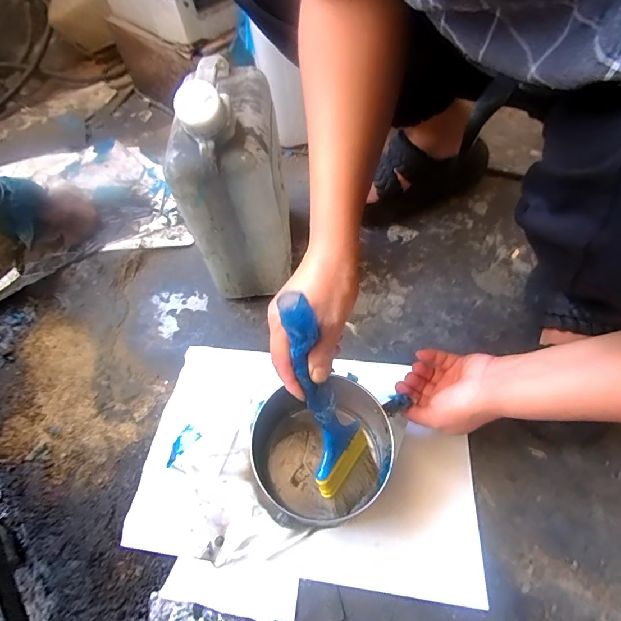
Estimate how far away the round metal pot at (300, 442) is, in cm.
40.9
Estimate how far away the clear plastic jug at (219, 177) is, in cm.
48.7
